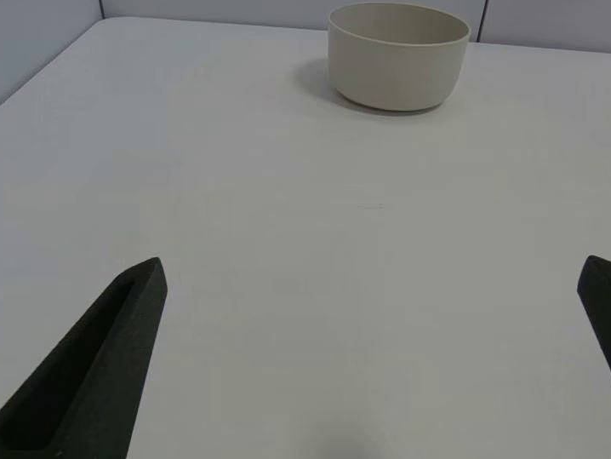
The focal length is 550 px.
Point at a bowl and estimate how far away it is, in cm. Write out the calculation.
Position in the image: (398, 55)
Opposite edges: (327, 53), (462, 60)
Span in the image = √((462 − 327)² + (60 − 53)²) = 135 px
True span ≈ 10.2 cm
Distance from the camera = focal length × true span ÷ span in the image = 550 × 10.2 ÷ 135 = 41.6 cm
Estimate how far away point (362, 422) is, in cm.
21.5
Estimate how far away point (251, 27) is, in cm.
57.5
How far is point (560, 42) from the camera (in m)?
0.591
